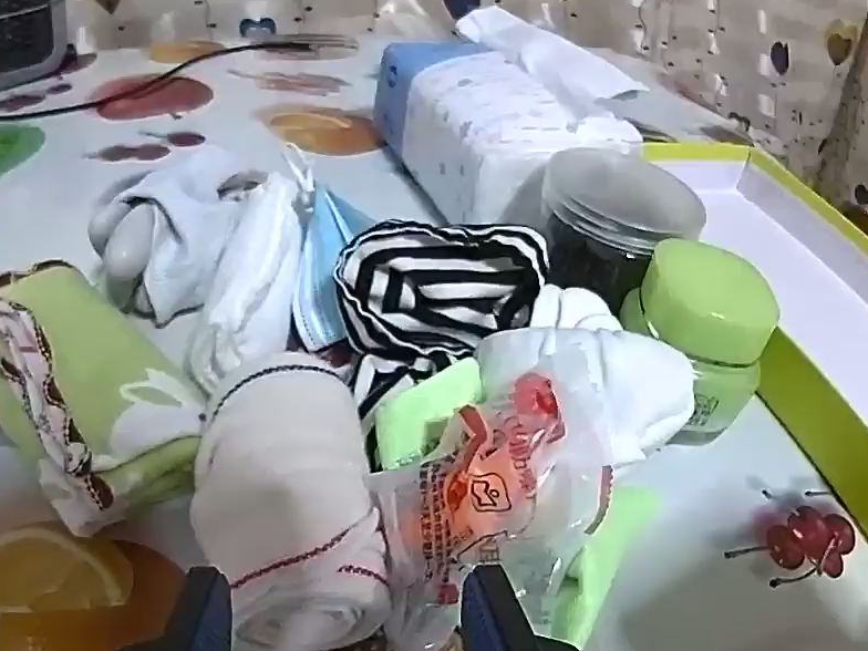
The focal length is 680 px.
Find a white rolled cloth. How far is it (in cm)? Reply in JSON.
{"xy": [290, 509], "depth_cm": 15.7}
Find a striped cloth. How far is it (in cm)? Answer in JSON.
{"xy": [434, 299], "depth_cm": 22.1}
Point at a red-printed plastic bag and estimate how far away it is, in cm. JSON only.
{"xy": [489, 476], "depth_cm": 16.7}
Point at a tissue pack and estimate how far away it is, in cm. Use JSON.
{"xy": [489, 122], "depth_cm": 27.0}
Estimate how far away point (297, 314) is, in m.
0.252
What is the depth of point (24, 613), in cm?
17.7
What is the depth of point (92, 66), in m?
0.486
